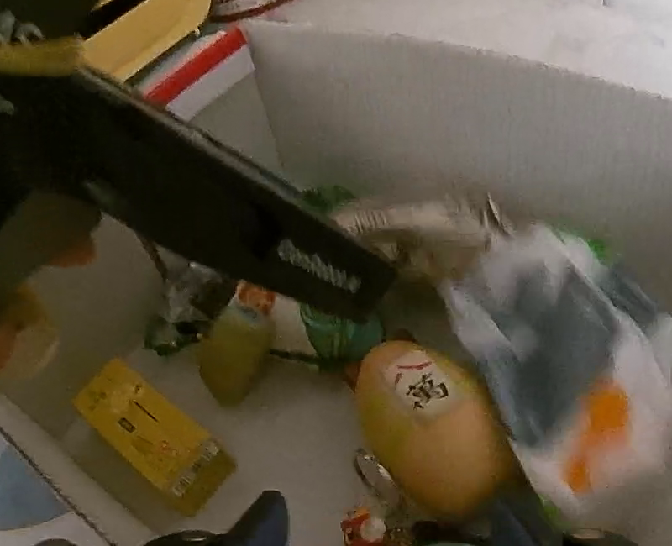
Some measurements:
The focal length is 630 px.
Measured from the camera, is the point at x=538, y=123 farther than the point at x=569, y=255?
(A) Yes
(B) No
A
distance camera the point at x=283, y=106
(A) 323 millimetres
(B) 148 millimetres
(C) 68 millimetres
A
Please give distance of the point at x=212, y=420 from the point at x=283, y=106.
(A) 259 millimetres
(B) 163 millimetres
B
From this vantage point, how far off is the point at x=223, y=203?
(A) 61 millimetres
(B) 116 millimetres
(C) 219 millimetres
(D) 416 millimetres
B
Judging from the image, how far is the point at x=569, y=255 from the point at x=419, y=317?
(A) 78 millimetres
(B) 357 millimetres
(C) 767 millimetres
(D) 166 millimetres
A
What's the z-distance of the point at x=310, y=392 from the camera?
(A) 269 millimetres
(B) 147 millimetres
A
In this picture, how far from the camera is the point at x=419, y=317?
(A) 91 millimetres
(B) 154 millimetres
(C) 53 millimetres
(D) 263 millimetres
D
